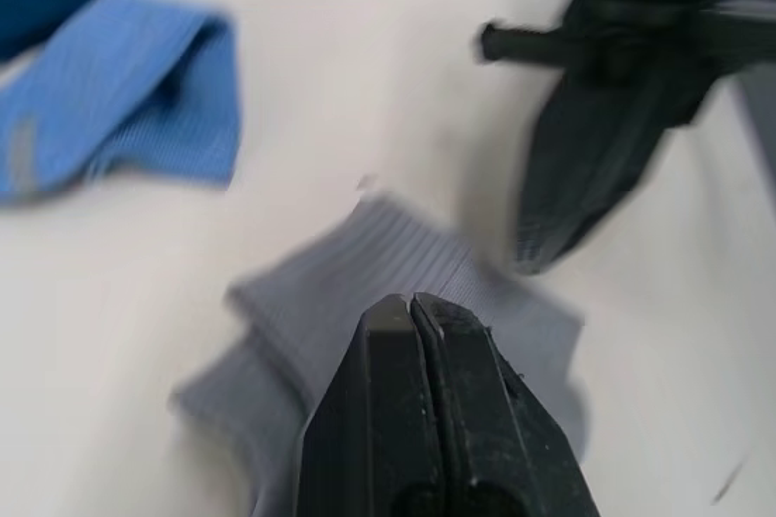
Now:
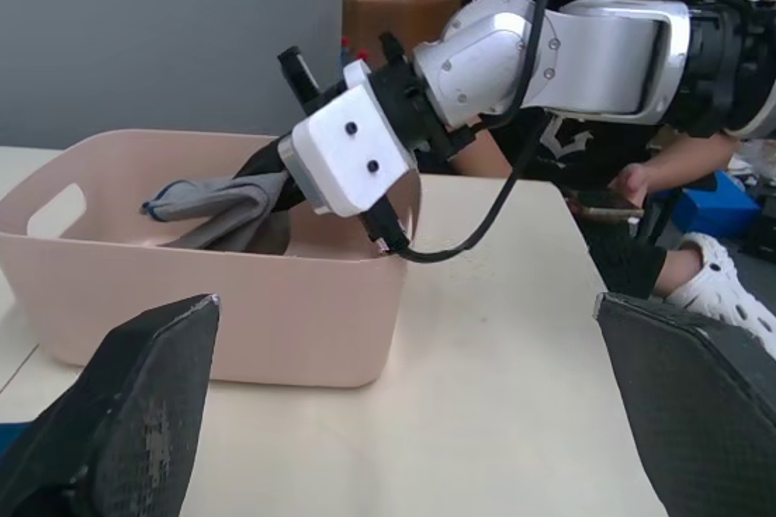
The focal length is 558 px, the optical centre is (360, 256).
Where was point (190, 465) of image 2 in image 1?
on the gripper
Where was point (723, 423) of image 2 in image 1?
on the gripper
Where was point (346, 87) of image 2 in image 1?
out of view
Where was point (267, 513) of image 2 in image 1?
[286, 35]
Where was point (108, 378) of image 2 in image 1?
on the gripper
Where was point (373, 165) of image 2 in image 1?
out of view
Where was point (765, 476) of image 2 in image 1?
on the gripper
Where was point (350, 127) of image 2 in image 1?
out of view
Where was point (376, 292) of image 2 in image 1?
out of view
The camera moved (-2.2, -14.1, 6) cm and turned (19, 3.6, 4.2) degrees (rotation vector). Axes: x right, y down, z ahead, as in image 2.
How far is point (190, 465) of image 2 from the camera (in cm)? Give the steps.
Match in image 1: it moves with the camera, so can't triangulate
Depth by eye ≈ 8.5 cm
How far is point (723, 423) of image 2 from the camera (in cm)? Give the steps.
Match in image 1: it moves with the camera, so can't triangulate
Depth by eye ≈ 6.7 cm
